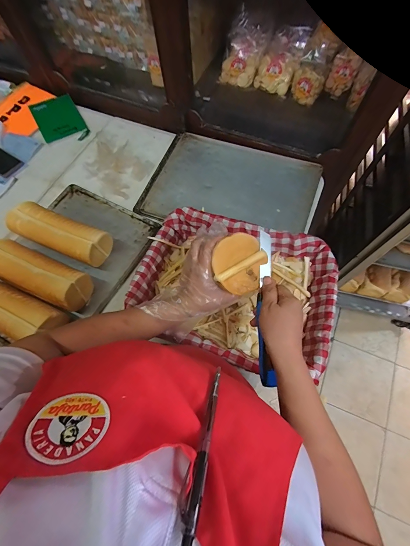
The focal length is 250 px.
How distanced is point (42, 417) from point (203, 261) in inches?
10.72

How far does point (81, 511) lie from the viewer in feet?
0.47

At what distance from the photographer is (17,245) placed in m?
0.59

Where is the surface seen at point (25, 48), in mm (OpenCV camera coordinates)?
(-653, -820, 924)

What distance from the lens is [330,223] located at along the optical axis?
3.899 feet

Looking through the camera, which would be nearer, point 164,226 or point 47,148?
point 164,226

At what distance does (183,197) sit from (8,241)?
17.69 inches

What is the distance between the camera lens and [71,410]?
0.18 metres

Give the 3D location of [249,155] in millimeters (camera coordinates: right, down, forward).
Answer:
(139, -369, 786)

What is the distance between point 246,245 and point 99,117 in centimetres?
84.2

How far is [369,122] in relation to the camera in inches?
22.72

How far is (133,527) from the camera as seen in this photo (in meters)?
0.14

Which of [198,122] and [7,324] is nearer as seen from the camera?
[7,324]

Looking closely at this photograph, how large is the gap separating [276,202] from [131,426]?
25.55 inches

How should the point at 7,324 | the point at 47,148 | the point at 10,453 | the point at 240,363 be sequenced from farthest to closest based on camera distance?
the point at 47,148
the point at 7,324
the point at 240,363
the point at 10,453

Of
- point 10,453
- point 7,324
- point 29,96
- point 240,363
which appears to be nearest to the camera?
point 10,453

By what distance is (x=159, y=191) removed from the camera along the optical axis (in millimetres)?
747

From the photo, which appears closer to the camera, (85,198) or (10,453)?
(10,453)

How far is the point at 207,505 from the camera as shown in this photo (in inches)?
6.51

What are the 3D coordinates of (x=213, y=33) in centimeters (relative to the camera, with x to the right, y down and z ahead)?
(2.5, -73.1, 77.2)

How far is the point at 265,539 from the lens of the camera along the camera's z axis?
0.520ft

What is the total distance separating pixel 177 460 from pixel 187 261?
274 millimetres

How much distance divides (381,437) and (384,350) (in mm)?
386
